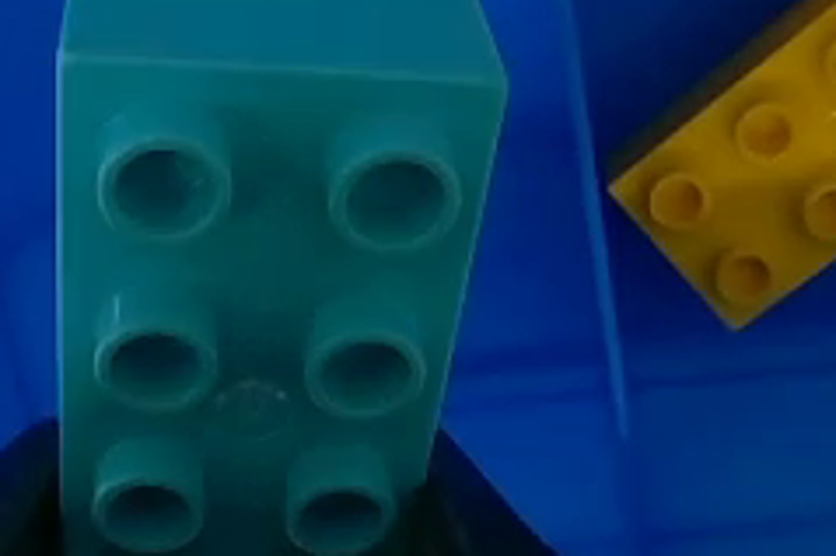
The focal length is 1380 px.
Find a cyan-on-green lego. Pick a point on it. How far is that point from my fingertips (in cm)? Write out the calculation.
Where the fingertips would meet: at (235, 456), depth: about 14.9 cm
Cyan-on-green lego: at (278, 124), depth: about 9.9 cm
Forward = object depth - fingertip depth = 9.9 - 14.9 = -5.0 cm
Right of the fingertips: about 0.5 cm
Down from the fingertips: about -3.0 cm
Straight-line distance = sqrt(forward^2 + right^2 + down^2) = sqrt((-5.0)^2 + 0.5^2 + (-3.0)^2) = 5.9 cm
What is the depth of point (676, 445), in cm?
20.6
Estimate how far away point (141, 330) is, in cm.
10.7
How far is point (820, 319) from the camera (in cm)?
23.2
